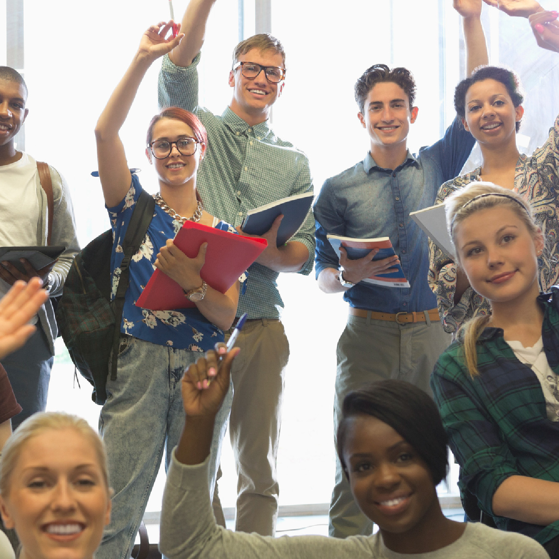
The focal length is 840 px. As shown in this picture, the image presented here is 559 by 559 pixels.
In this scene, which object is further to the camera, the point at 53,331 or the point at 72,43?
the point at 72,43

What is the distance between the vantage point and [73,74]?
369 cm

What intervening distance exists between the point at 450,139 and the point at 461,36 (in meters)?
1.45

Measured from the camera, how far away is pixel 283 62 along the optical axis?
9.67 ft

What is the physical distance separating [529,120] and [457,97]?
160 centimetres

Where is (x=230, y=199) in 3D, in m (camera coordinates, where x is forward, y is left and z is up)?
(2.84, 0.16, 0.27)

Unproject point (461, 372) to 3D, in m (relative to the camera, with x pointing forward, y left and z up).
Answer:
(1.73, -0.37, -0.19)

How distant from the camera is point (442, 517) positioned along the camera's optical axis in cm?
135

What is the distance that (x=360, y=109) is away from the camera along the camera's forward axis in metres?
3.08

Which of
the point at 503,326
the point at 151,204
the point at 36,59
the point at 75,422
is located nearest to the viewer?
the point at 75,422

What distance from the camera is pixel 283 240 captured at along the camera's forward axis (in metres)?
2.65

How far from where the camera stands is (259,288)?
9.17 feet

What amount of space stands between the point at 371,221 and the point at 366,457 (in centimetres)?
167

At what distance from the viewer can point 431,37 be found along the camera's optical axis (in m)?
4.26

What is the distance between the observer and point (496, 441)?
1654mm

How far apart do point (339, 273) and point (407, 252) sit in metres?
0.25

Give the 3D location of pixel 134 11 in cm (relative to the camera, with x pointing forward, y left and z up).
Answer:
(381, 65, 120)

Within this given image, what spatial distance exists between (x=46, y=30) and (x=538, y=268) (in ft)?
8.18

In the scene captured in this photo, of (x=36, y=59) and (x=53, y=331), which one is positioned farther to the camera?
(x=36, y=59)

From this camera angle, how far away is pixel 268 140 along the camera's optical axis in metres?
2.97

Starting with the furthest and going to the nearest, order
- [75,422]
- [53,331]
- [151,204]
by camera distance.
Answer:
[53,331] → [151,204] → [75,422]

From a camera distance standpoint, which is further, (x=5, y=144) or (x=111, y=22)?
(x=111, y=22)

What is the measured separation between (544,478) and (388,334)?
125 cm
